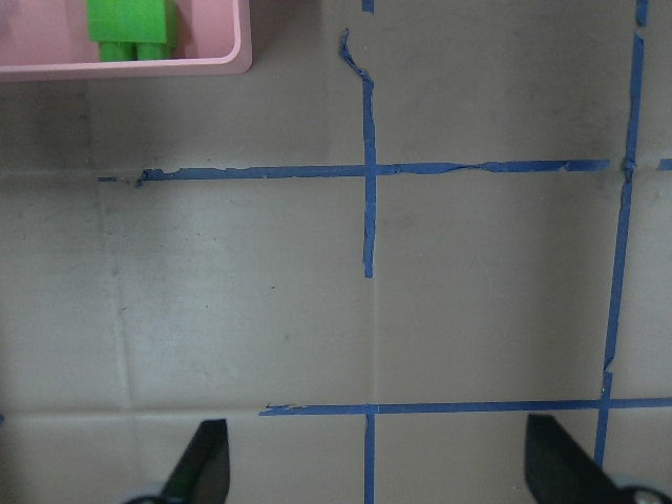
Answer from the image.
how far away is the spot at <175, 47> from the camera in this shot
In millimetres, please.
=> It's about 423 millimetres away.
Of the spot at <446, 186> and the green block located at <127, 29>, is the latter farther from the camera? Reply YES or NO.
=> NO.
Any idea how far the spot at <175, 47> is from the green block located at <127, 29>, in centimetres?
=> It's about 4.2 centimetres.
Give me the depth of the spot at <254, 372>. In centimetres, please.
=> Roughly 49.0 centimetres.
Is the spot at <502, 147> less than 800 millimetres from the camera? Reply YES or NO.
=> YES.
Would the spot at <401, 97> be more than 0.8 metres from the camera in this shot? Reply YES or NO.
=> NO.
